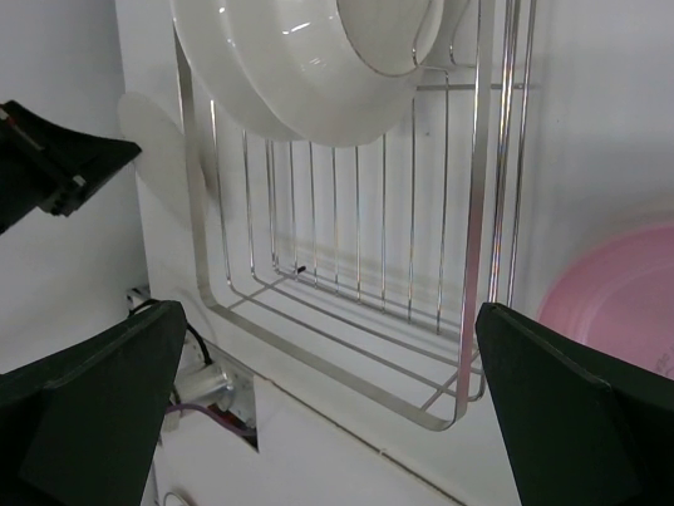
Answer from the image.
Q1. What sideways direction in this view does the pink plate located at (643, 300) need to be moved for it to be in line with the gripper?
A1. Left

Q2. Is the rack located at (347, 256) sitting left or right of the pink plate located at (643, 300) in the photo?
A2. Left

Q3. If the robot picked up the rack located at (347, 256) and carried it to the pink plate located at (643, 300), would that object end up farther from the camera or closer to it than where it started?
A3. Closer

